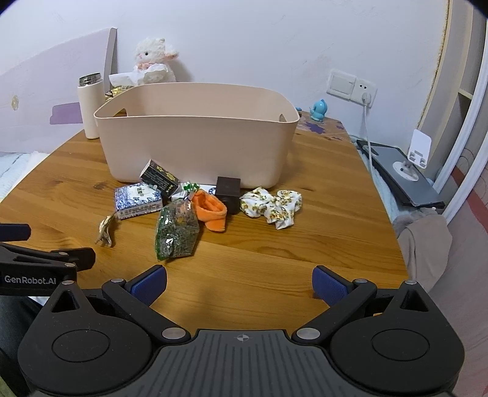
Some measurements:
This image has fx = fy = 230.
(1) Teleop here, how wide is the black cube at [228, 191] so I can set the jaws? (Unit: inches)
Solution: Approx. 1.3 in
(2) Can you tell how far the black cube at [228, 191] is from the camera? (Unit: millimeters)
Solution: Approx. 290 mm
